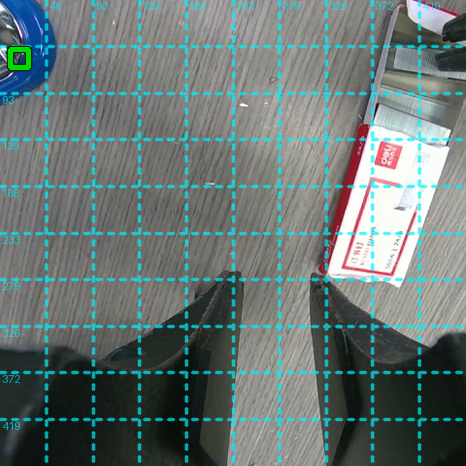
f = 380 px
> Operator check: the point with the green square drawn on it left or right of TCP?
left
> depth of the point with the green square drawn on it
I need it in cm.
12.6
